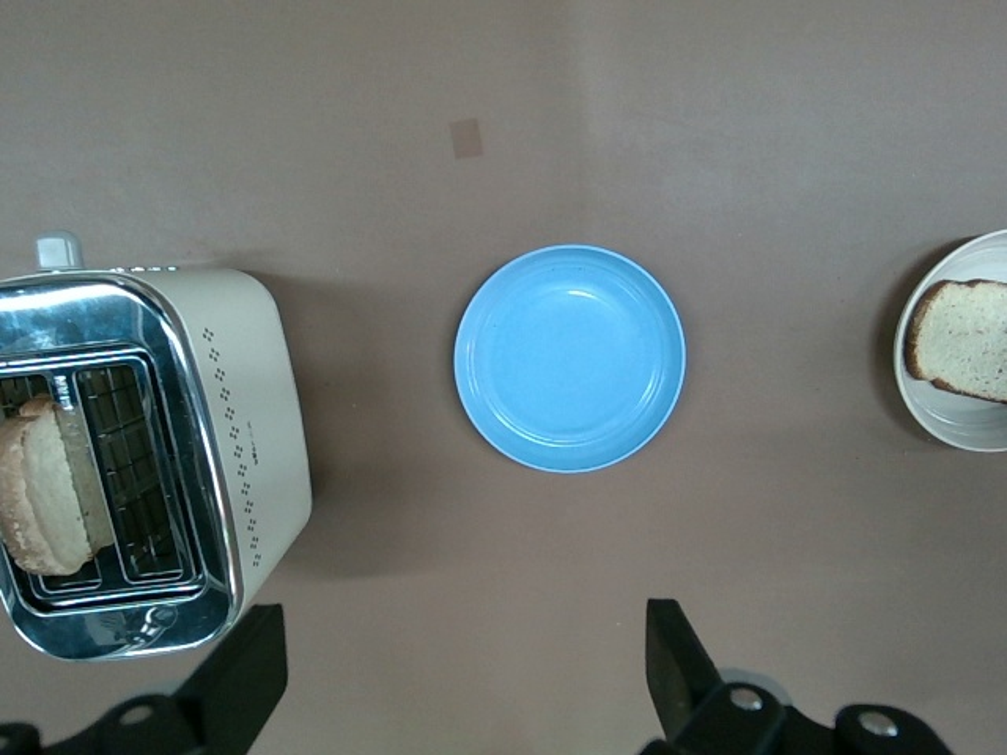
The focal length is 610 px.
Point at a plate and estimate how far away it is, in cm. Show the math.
Pixel: (571, 338)
Edges: (455, 359), (685, 359)
Apparent span = 685 - 455 = 230 px
Physical span ≈ 19.9 cm
Distance from the camera = focal length * physical span / apparent span = 610 * 19.9 / 230 = 52.8 cm
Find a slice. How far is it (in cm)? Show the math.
Pixel: (955, 338)
Edges: (955, 282), (955, 392)
Apparent span = 392 - 282 = 110 px
Physical span ≈ 9.8 cm
Distance from the camera = focal length * physical span / apparent span = 610 * 9.8 / 110 = 54.3 cm
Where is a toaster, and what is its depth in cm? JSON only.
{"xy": [165, 357], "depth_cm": 35.6}
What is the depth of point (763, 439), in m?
0.56
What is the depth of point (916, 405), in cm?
54.7
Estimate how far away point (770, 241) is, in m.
0.53
